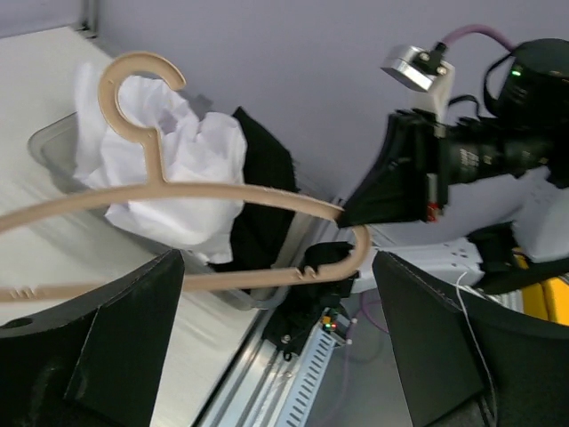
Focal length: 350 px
Q1. What depth would a depth sensor at the camera report for the point at (189, 145) (centimetres)? Round it. Leave out the unit.
A1. 48

Q2. Give the depth of the point at (14, 75) relative to the camera. Report lengths in centimetres. Round it. Leave out the unit.
A2. 63

Q3. Can you tell how far the point at (237, 280) is from the camera (centimetres)? Round it. Leave out the unit.
A3. 37

Q4. Determine the distance from the point at (189, 145) to the point at (14, 75). Report lengths in centimetres. Round it. Leave out the unit.
A4. 43

Q5. The point at (346, 313) or the point at (129, 127), farther from camera?
A5. point at (346, 313)

Q6. Am I right that the point at (426, 28) is closer to the camera than the point at (360, 147), or not? Write 1 for yes and 0 for no.
A6. 1

